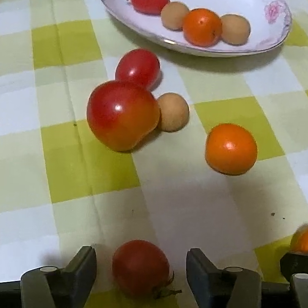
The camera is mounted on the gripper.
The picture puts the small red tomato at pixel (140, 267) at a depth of 14.6cm.
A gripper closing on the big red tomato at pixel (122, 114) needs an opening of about 4.1cm.
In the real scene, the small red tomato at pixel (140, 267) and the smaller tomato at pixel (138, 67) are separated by 13.3cm, point to point.
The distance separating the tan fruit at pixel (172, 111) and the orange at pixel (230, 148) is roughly 4.5cm.
